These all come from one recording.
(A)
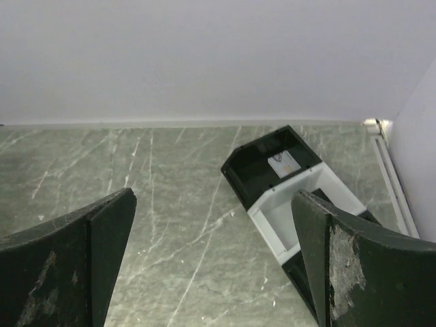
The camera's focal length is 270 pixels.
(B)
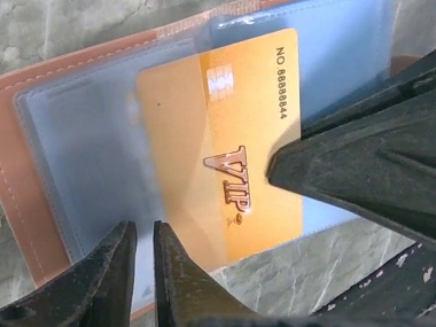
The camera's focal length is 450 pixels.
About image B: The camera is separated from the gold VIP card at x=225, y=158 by 6.0 inches.
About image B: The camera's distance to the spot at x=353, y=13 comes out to 6.2 inches.
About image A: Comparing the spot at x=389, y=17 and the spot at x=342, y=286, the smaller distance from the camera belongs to the spot at x=342, y=286.
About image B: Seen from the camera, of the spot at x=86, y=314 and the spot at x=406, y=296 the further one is the spot at x=406, y=296.
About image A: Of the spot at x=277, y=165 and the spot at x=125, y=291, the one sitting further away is the spot at x=277, y=165.
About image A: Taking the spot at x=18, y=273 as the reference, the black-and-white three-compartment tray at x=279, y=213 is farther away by 20.0 inches.
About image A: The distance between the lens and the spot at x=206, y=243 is 21.6 inches.
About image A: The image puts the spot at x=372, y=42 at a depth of 20.6 inches.
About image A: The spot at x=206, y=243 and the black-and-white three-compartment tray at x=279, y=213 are 6.6 inches apart.
